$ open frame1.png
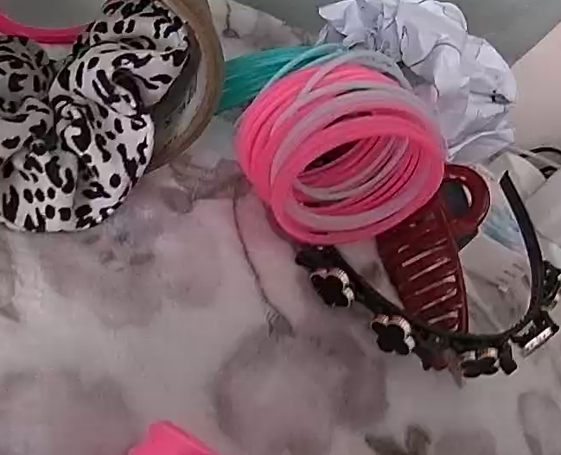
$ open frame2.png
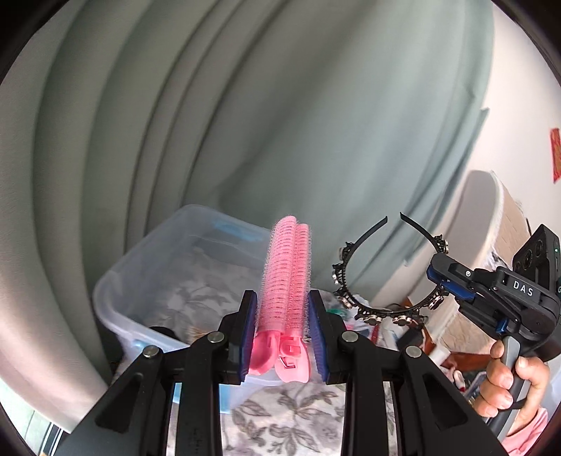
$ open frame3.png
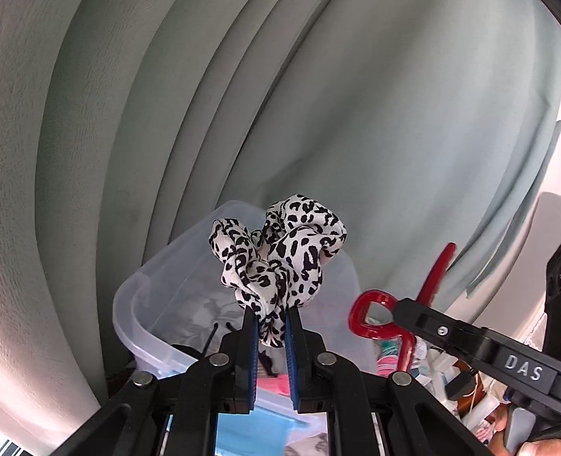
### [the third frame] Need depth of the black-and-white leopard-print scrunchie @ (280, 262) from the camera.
4 in

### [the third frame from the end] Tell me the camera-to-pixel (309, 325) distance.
7 in

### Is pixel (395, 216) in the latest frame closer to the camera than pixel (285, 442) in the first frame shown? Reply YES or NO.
NO

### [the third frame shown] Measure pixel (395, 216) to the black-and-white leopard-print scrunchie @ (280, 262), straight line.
15 in

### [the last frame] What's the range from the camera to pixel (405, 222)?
17 in

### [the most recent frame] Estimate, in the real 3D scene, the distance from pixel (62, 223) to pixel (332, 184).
16 in

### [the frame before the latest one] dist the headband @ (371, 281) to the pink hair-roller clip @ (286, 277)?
20 in

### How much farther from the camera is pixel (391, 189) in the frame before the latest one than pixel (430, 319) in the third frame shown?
12 in

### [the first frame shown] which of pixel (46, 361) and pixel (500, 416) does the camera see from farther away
pixel (500, 416)

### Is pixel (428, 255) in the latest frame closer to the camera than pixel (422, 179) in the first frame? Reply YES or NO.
NO

